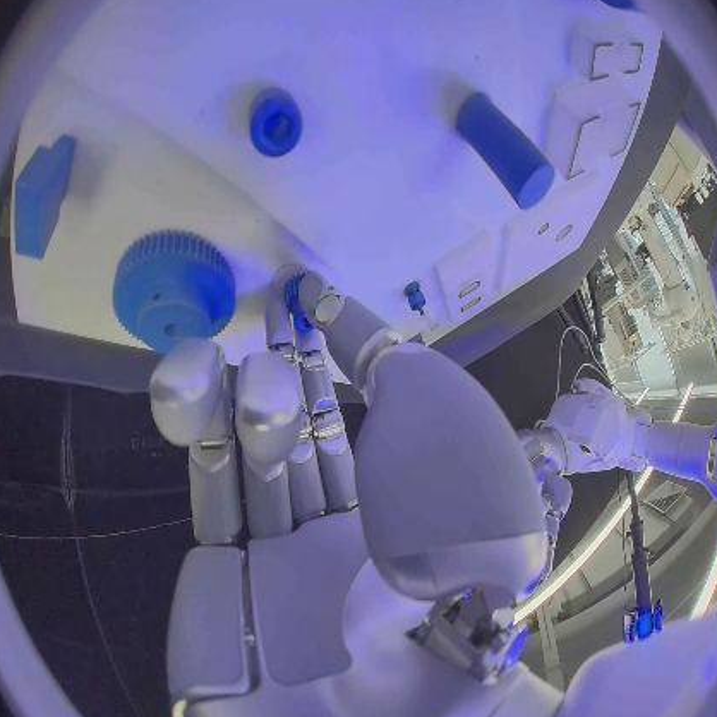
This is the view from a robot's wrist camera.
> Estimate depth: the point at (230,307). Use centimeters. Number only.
11.0
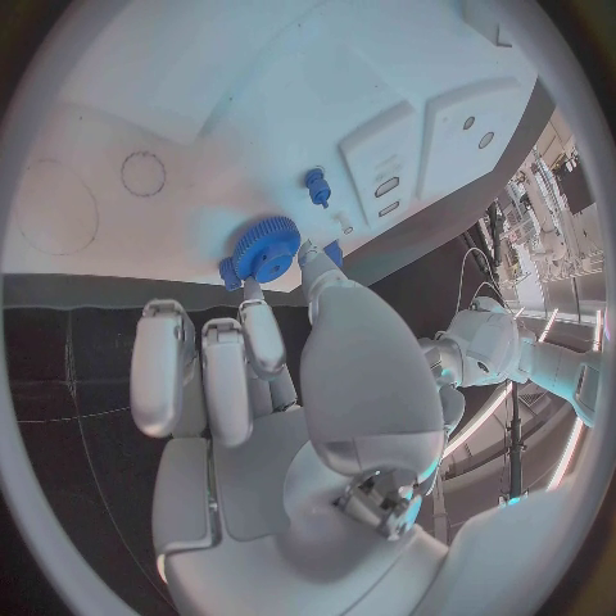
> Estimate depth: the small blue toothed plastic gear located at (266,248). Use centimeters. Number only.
12.9
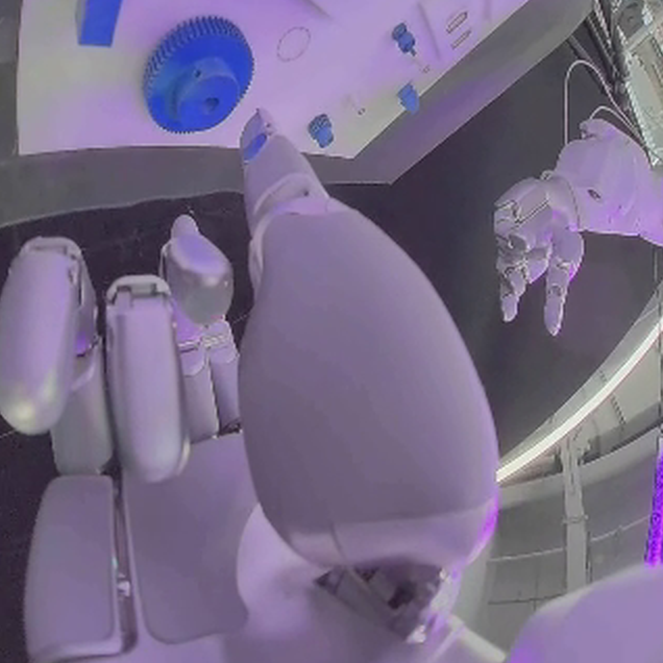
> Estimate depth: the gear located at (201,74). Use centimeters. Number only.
9.3
